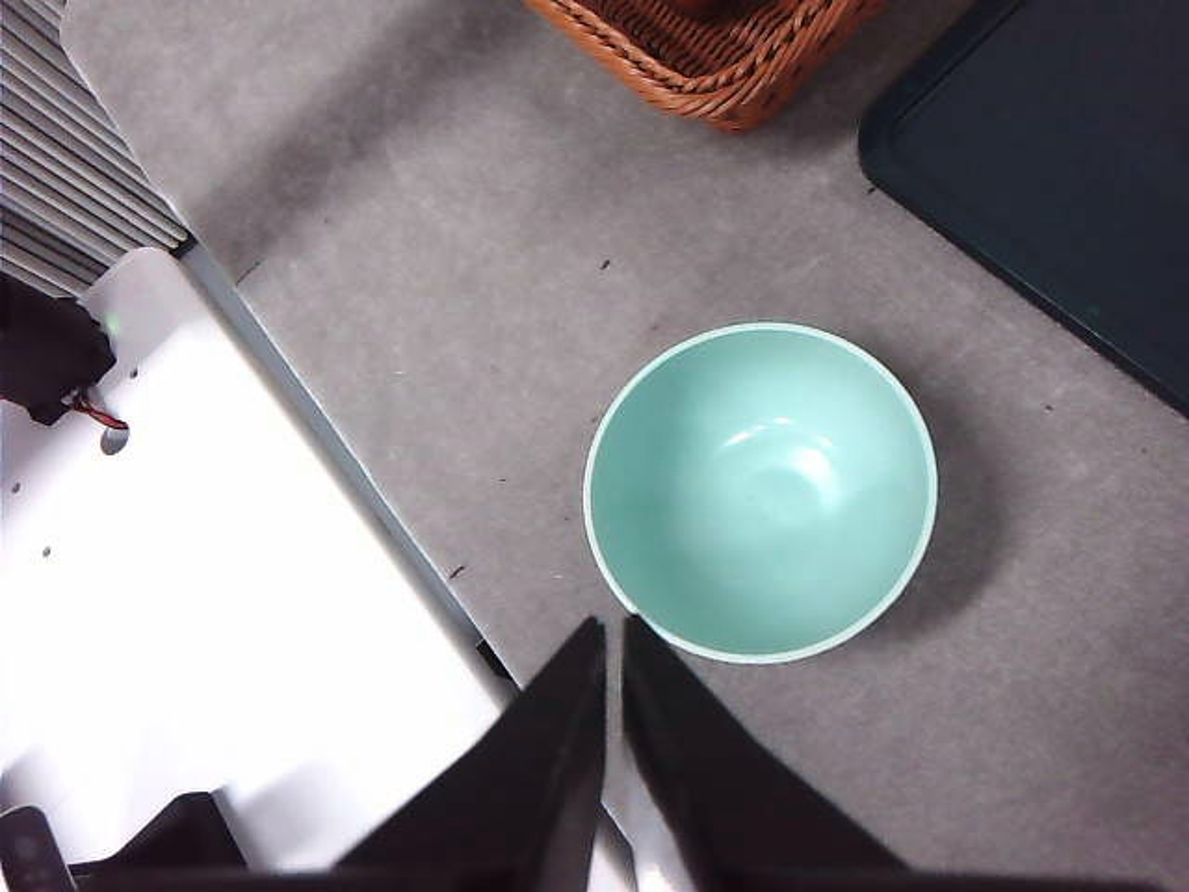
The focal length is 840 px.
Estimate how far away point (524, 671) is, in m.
0.349
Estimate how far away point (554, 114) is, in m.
0.429
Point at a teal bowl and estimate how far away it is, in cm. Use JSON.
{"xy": [762, 482], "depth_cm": 33.0}
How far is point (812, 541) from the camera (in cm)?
31.7
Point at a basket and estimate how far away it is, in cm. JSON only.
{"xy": [757, 65], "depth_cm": 32.2}
